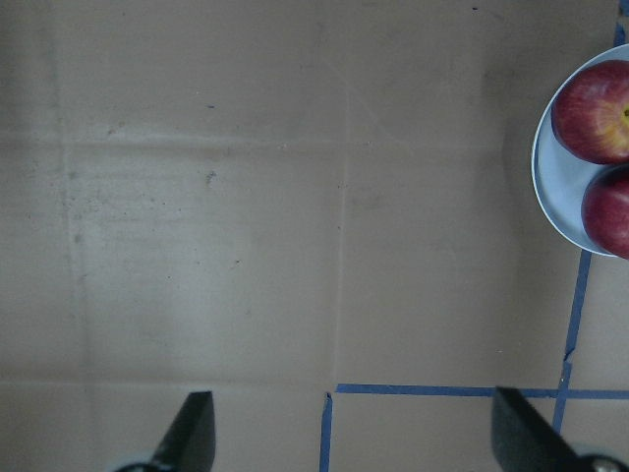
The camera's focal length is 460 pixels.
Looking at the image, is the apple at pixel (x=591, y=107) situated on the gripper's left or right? Right, no doubt.
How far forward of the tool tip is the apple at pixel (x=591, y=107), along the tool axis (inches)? 7.6 inches forward.
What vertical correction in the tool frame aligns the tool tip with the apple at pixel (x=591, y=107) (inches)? Should be 5.2 inches up.
